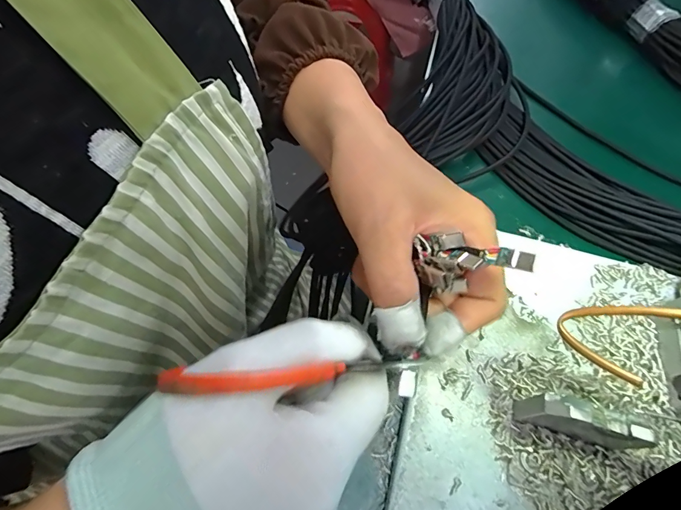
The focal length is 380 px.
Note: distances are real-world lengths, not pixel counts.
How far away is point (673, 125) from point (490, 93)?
0.225 meters

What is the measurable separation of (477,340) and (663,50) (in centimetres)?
37.1

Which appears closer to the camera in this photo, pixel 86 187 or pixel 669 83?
pixel 86 187

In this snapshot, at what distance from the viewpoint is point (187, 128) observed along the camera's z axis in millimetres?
146

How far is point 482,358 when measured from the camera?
8.90 inches

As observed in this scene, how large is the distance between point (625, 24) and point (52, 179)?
1.703 feet

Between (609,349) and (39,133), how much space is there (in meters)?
0.294

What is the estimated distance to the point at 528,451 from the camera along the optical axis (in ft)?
0.654

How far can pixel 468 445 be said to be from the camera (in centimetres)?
20.4

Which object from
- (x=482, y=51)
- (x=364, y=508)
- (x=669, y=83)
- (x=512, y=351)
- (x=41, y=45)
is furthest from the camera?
(x=669, y=83)

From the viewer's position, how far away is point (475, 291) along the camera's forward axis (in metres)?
0.180

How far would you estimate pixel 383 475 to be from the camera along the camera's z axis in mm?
208

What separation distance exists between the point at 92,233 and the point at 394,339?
123mm

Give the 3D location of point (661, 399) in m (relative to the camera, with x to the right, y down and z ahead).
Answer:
(0.177, 0.079, 0.210)

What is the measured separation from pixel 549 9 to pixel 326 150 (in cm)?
42.8

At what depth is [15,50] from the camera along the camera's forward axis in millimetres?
115

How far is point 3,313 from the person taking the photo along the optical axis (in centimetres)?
11.9

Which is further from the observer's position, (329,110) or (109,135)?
(329,110)

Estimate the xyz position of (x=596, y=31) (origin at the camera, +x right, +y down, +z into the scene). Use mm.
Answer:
(285, -248, 424)

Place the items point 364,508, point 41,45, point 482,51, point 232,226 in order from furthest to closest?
point 482,51 → point 364,508 → point 232,226 → point 41,45

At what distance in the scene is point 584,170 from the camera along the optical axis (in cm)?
30.5

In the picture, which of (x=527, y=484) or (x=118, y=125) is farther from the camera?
(x=527, y=484)

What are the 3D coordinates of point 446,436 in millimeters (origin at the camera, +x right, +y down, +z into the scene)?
(57, 98, 206)
